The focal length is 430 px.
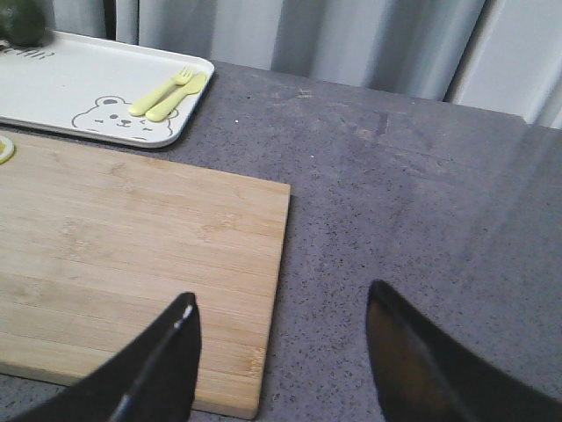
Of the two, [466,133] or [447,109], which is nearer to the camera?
[466,133]

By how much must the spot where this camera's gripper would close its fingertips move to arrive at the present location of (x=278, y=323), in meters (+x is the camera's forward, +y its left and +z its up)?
(0.220, 0.002, -0.063)

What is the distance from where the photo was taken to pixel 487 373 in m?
0.07

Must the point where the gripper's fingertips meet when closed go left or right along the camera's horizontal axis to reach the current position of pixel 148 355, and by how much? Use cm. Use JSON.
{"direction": "left", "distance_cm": 2.7}

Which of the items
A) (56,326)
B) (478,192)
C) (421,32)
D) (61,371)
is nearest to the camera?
(61,371)

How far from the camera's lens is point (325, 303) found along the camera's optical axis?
1.175ft

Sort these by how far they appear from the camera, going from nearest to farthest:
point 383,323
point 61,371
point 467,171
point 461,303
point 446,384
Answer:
point 446,384 → point 383,323 → point 61,371 → point 461,303 → point 467,171

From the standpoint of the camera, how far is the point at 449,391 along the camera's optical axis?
0.216 feet

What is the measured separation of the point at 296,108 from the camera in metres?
0.64

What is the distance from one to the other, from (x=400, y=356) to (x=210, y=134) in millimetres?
485

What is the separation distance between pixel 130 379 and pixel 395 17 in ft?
2.38

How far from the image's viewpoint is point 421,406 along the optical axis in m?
0.07

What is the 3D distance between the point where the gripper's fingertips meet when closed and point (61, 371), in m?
0.22

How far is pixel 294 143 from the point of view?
55.8 centimetres

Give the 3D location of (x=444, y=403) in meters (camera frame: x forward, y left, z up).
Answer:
(0.064, -0.024, -0.030)

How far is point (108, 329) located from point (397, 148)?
435 mm

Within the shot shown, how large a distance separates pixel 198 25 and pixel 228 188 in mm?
426

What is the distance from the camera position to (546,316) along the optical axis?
1.262ft

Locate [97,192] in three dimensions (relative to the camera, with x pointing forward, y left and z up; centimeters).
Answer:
(40.1, 16.6, 0.7)

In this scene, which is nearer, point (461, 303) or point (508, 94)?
point (461, 303)

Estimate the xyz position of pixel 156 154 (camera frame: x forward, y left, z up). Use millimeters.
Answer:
(491, 138, 53)

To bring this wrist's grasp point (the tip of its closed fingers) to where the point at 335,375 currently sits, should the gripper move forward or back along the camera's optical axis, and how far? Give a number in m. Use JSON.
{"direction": "forward", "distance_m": 0.193}

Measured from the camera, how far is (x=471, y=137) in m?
0.65

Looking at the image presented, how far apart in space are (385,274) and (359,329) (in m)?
0.07

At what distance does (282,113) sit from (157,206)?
0.923 feet

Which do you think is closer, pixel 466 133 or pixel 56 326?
pixel 56 326

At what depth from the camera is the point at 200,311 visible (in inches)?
4.13
